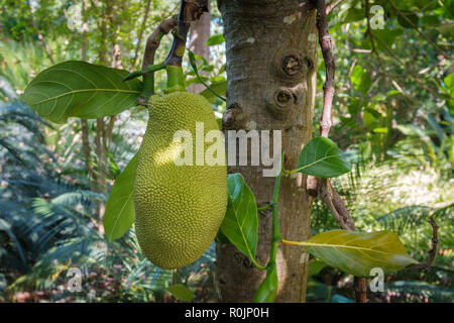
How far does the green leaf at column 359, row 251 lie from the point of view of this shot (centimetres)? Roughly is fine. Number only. 88
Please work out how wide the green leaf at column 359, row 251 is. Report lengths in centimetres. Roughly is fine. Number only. 8
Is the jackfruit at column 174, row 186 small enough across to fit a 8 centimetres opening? No.
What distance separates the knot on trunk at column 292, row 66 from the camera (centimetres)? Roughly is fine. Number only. 104
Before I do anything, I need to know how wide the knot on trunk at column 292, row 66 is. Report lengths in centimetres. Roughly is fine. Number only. 7
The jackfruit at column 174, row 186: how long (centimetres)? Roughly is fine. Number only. 31
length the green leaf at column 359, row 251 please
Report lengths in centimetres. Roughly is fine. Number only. 22
